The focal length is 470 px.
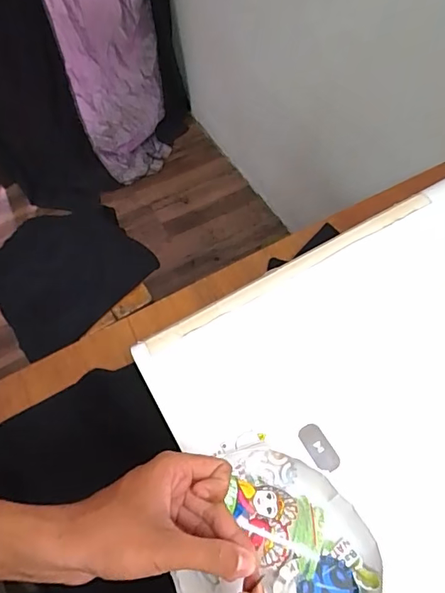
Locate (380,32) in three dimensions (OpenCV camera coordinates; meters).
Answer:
(0.512, -0.856, 1.515)

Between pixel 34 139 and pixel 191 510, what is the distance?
1744 millimetres

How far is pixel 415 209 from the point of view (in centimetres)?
60.5

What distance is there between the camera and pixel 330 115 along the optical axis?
1856 millimetres

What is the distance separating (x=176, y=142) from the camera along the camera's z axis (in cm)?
205.9

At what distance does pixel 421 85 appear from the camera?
1714 mm

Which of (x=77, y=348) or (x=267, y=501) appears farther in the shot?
(x=77, y=348)

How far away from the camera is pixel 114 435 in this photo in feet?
2.060

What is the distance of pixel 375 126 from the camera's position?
1868mm

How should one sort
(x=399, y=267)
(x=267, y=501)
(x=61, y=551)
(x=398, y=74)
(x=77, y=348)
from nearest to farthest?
(x=61, y=551)
(x=267, y=501)
(x=399, y=267)
(x=77, y=348)
(x=398, y=74)

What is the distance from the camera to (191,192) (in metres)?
1.910

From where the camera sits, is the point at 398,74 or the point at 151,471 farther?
the point at 398,74

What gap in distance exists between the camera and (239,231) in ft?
6.001

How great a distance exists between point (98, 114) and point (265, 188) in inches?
31.61

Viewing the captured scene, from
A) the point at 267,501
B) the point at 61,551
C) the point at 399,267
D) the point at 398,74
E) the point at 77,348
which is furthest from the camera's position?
the point at 398,74

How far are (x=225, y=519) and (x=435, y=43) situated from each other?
5.617 feet

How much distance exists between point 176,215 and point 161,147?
0.373 meters

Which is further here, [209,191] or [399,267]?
[209,191]

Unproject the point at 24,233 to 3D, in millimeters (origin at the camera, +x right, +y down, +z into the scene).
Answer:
(-492, -155, 1162)

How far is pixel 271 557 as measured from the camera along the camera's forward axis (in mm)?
401

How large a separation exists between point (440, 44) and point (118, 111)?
123.9 centimetres

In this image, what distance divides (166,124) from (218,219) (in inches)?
21.66

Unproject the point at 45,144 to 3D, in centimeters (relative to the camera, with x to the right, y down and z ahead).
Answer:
(-67.4, -58.1, 178.2)
